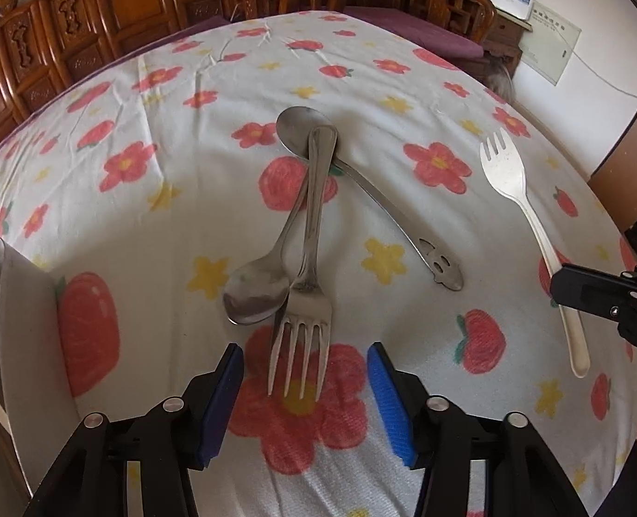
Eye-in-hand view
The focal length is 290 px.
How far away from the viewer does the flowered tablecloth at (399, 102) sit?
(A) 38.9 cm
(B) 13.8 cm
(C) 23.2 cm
C
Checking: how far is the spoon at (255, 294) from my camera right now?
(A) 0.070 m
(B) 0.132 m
B
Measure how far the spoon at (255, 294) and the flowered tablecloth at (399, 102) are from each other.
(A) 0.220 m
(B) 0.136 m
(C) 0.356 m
A
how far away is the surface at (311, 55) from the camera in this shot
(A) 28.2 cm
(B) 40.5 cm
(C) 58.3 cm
A
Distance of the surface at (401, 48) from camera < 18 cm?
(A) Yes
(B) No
B
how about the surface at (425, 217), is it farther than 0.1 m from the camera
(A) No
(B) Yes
B
